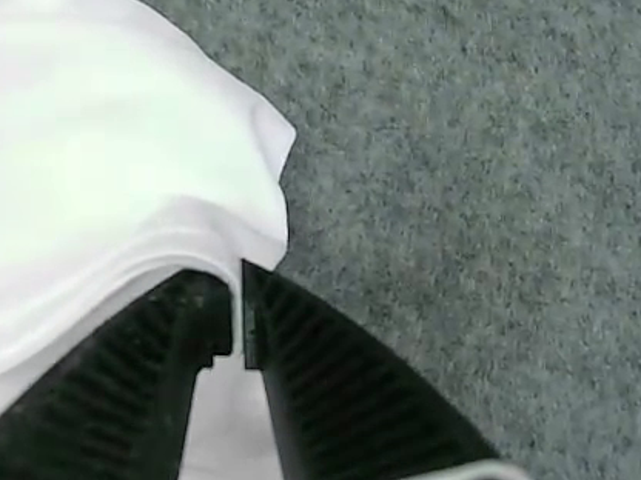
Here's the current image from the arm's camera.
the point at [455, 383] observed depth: 8.8 inches
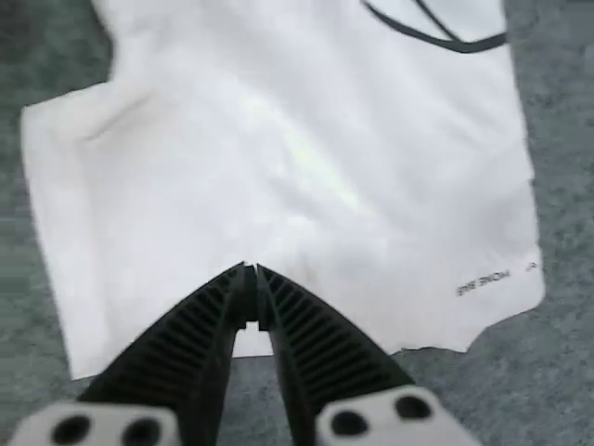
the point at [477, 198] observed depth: 7.7 inches
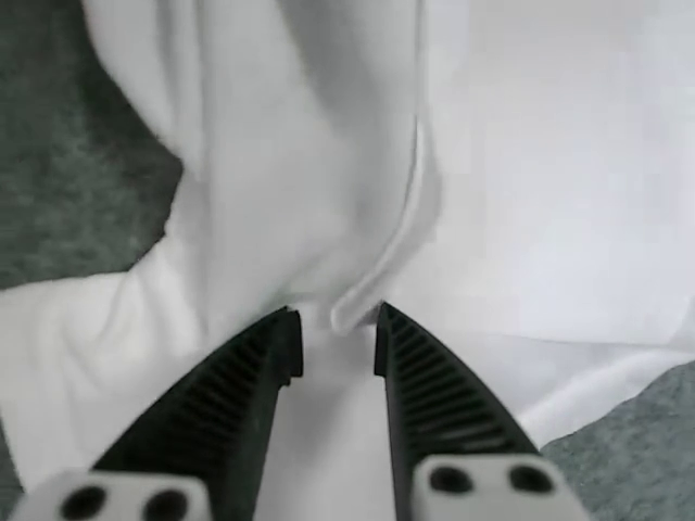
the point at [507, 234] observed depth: 5.6 inches
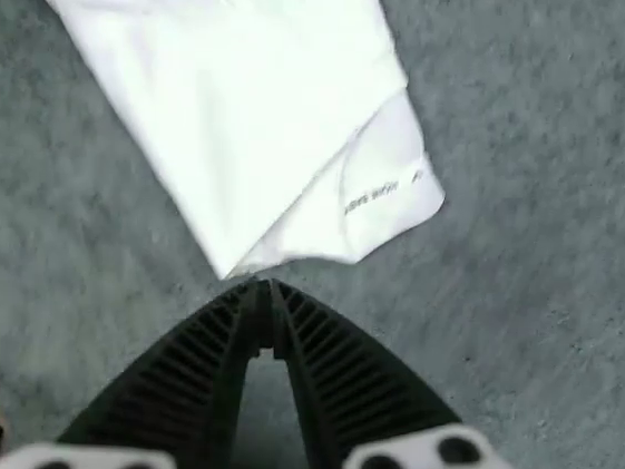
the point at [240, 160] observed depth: 9.2 inches
